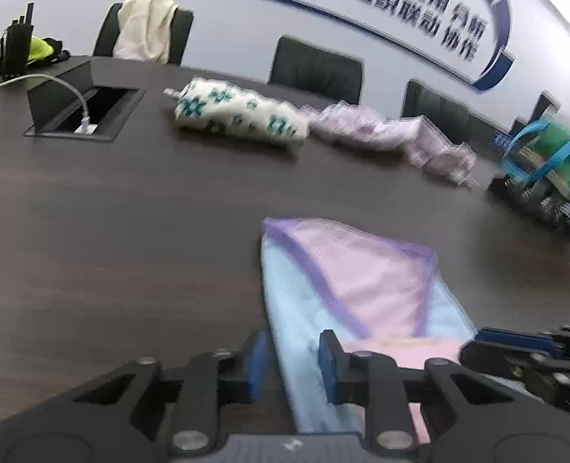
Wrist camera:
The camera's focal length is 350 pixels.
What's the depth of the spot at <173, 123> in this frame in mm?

~452 mm

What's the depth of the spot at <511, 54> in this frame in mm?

~2683 mm

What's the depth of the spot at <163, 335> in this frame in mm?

~168 mm

